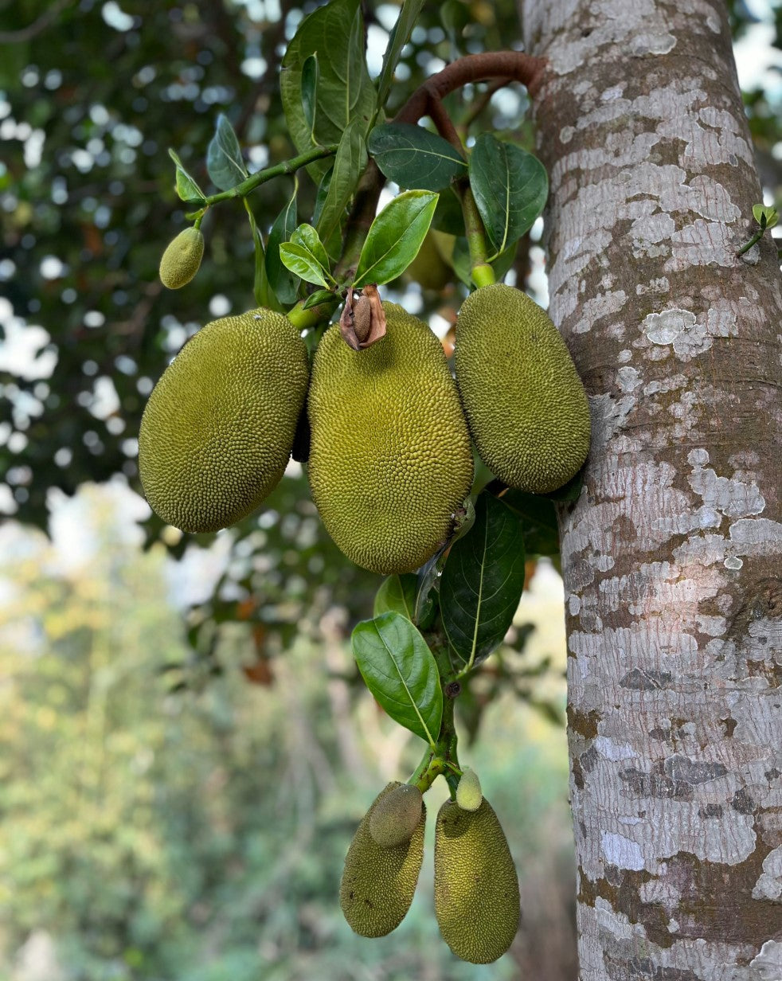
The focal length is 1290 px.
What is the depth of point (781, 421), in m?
1.058
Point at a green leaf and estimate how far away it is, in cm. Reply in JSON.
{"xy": [482, 580], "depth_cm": 121.4}
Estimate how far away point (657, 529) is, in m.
1.034
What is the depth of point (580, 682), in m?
1.063
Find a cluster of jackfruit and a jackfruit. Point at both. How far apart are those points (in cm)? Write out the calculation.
Cluster of jackfruit: pixel (363, 421), depth: about 107.7 cm
Jackfruit: pixel (387, 444), depth: about 106.0 cm
Difference in the image plane: about 2.8 cm
Depth difference = 107.7 - 106.0 = 1.7 cm
Total distance = sqrt(difference in the image plane^2 + depth difference^2) = sqrt(2.8^2 + 1.7^2) = 3.3 cm
